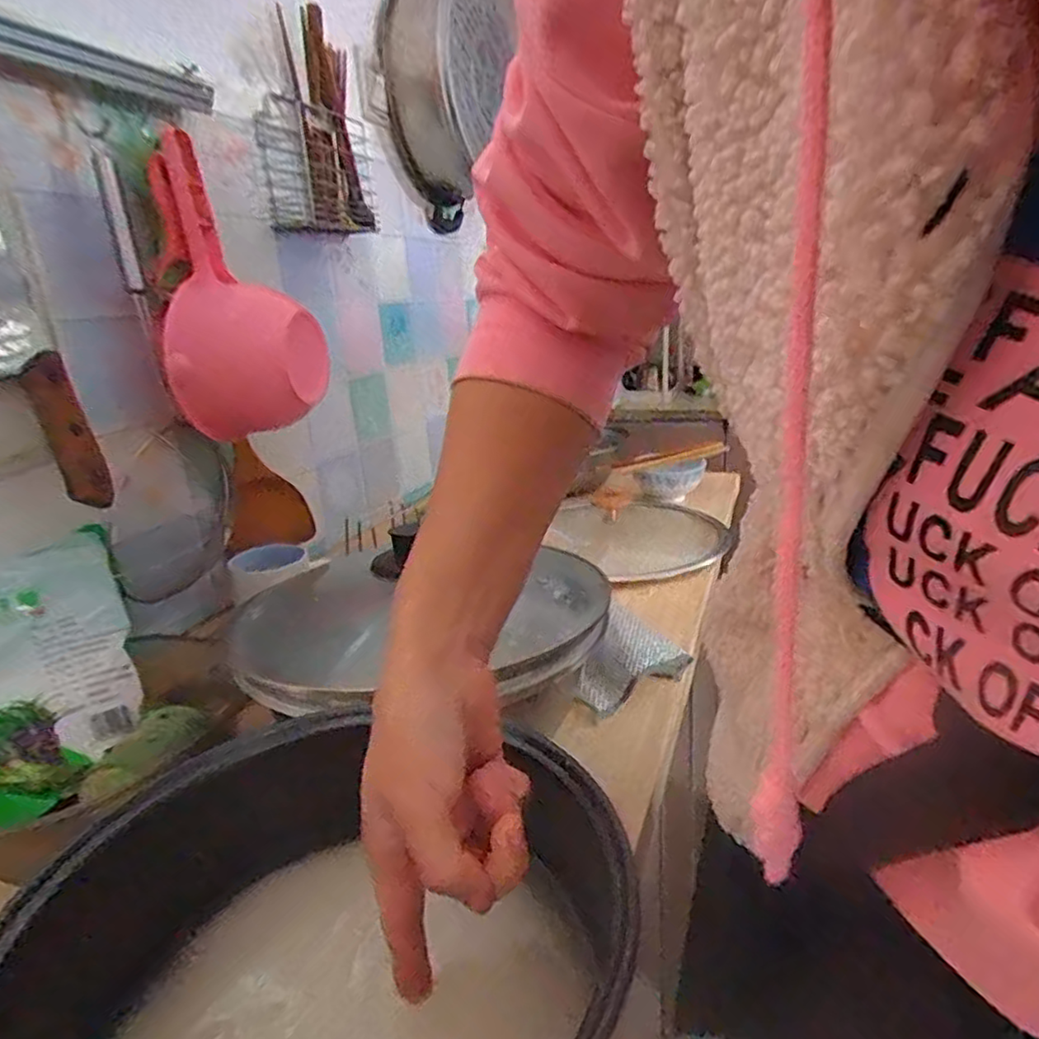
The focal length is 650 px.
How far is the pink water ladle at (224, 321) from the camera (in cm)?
59.6
